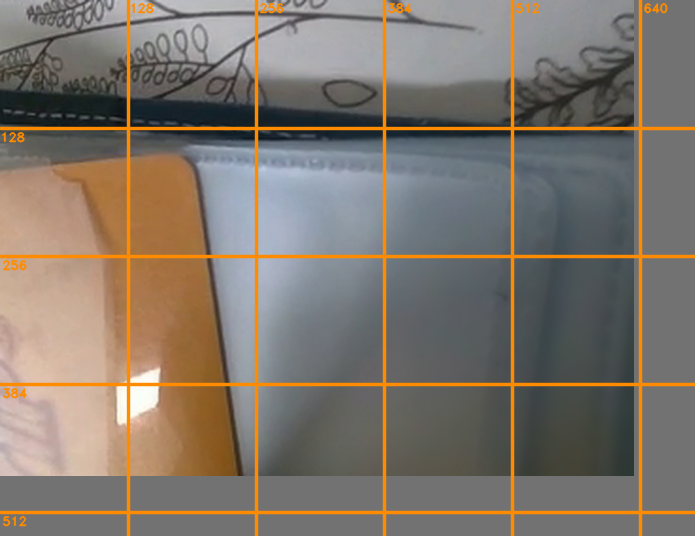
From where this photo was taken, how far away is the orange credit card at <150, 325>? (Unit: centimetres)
8.8 centimetres

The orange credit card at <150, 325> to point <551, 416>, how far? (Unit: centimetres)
4.6 centimetres

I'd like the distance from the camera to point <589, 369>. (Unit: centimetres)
6.9 centimetres

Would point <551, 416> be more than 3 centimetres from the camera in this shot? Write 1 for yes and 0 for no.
1

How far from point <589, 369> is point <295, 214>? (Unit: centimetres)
3.3 centimetres

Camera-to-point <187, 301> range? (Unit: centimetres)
8.7 centimetres

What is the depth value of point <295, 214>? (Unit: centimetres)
8.0 centimetres

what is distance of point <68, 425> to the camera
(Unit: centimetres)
9.3 centimetres

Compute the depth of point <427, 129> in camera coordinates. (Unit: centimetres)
7.9 centimetres

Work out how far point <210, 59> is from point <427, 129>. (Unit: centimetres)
3.0 centimetres

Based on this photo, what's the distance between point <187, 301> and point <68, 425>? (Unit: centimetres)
2.5 centimetres

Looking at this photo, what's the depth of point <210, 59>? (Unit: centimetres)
9.3 centimetres

